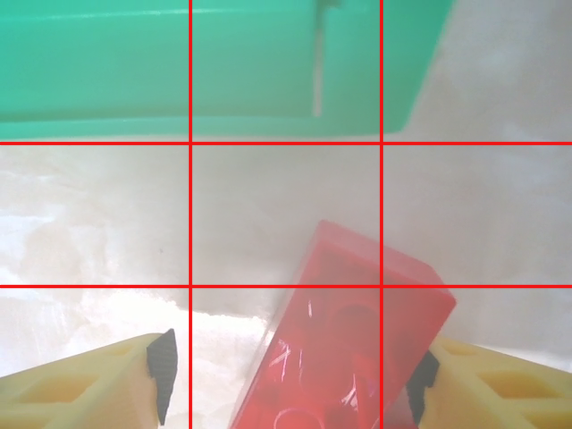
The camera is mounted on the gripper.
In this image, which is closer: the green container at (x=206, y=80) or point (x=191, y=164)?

green container at (x=206, y=80)

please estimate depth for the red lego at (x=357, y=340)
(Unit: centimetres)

7.8

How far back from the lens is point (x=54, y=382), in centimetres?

6.8

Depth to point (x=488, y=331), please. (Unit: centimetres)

9.8

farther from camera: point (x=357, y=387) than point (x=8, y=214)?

no

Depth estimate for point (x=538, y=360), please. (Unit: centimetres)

9.9

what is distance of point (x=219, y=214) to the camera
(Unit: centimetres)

9.9

